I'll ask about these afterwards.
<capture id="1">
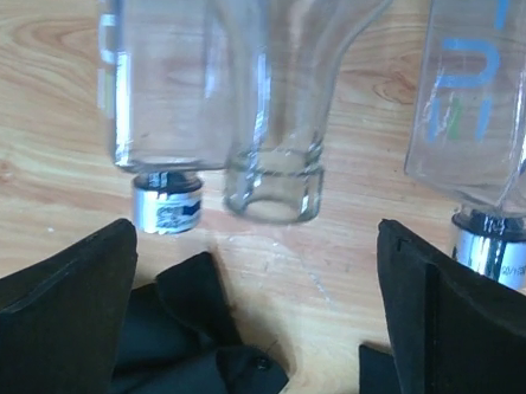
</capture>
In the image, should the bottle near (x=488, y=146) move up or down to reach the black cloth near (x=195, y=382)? down
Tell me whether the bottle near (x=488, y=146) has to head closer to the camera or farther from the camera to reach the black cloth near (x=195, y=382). farther
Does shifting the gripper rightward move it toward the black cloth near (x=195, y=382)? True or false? false
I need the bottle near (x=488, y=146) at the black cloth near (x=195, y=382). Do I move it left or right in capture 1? left
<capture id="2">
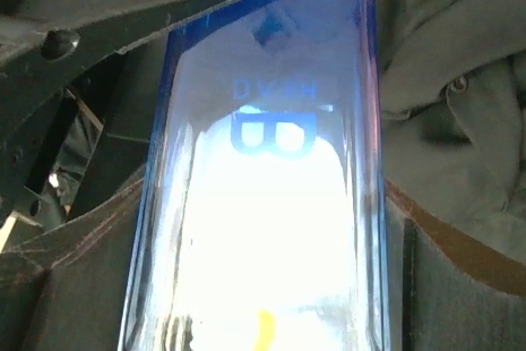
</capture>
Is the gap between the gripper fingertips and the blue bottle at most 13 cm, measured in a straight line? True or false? true
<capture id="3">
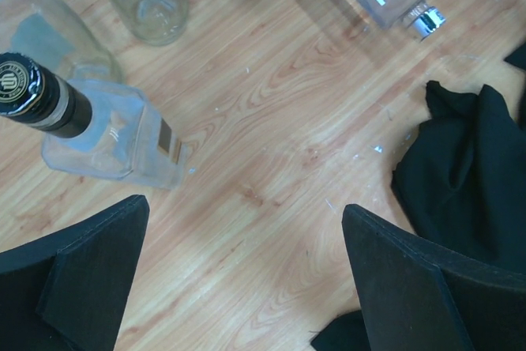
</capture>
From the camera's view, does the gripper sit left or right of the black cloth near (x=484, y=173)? left
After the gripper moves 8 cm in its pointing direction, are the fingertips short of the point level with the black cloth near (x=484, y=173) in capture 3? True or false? true
